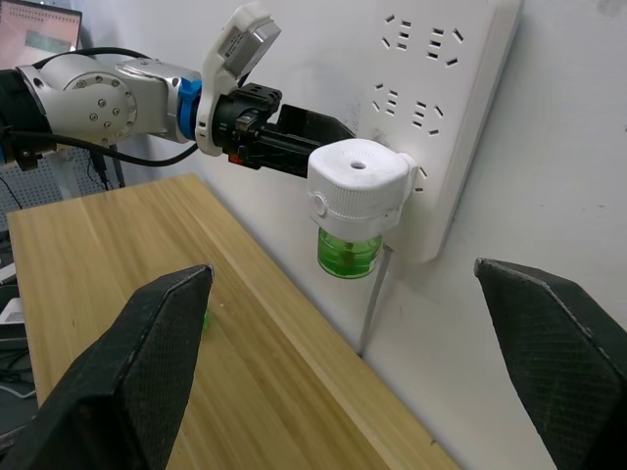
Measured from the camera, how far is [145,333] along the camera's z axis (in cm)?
6.5

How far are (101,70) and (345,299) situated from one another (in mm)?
304

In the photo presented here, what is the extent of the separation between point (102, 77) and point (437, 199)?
24.0 cm

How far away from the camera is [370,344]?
0.41 m

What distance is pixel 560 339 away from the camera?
0.07 metres

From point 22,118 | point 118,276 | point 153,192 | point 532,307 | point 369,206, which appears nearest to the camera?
point 532,307

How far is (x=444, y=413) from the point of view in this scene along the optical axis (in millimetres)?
358

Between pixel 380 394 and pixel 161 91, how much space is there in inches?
13.42

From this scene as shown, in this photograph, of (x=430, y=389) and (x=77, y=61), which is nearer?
(x=77, y=61)

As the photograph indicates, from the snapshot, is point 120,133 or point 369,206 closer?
point 369,206

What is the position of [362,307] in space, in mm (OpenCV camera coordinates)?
(50, 74, 399)

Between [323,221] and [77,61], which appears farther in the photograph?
[77,61]

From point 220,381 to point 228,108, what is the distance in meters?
0.26

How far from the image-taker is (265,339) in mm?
419

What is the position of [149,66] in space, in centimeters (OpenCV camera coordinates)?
(-12.9, -13.3, 29.3)

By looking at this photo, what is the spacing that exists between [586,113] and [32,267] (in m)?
0.57

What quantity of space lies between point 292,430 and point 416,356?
0.13m

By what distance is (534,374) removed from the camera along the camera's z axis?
77 millimetres

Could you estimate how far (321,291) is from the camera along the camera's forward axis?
0.46m

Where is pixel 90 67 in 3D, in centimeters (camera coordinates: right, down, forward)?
(-15.4, -11.7, 25.8)

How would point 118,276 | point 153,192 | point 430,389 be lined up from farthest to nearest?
point 153,192 > point 118,276 > point 430,389

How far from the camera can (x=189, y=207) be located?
1.953ft

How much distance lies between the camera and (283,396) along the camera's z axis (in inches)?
14.66
